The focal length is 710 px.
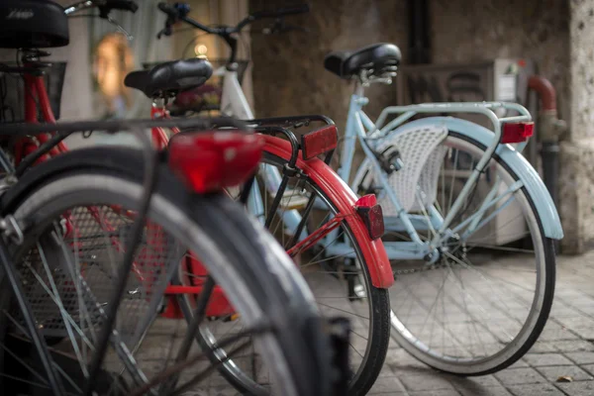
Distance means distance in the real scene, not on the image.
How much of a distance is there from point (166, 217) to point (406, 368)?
217cm

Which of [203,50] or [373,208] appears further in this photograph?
[203,50]

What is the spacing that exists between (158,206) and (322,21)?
4.54 meters

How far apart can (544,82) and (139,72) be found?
3.52 m

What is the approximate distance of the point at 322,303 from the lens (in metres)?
3.31

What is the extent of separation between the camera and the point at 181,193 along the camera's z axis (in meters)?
1.33

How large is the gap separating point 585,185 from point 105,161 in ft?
16.1

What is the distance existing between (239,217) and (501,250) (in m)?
4.56

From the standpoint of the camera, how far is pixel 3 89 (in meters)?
3.37

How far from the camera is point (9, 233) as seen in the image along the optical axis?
1.76 meters

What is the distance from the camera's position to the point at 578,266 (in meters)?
5.11

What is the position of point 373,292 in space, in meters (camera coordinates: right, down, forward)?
(0.26, 0.32, 2.43)

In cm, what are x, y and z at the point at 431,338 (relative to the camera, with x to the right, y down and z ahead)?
(68, 71, 359)

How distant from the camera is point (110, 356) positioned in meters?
2.50

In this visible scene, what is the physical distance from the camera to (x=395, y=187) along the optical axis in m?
3.41

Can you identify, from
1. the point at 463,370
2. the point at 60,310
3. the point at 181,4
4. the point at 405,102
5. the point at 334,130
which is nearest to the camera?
the point at 60,310

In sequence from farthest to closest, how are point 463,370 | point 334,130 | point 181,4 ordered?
point 181,4
point 463,370
point 334,130

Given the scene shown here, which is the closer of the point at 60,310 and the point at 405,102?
the point at 60,310

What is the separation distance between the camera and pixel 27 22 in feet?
8.93

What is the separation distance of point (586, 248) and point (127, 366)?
15.4 ft

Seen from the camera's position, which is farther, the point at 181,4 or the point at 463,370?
the point at 181,4

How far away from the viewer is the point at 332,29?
5656mm

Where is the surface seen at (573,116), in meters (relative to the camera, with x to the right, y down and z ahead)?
(2.17, -0.64, 5.57)
